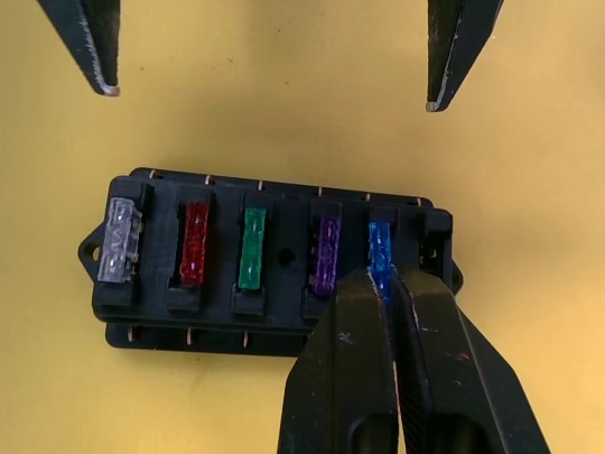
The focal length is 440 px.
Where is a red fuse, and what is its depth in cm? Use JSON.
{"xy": [197, 210], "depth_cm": 11.3}
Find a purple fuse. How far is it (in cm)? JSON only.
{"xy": [324, 283], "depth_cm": 11.5}
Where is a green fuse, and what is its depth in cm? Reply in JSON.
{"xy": [254, 218], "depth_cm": 11.5}
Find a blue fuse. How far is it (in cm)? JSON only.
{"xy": [381, 246], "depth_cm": 11.0}
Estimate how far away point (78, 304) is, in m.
0.116
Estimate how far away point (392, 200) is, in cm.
13.4
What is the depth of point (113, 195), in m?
0.111
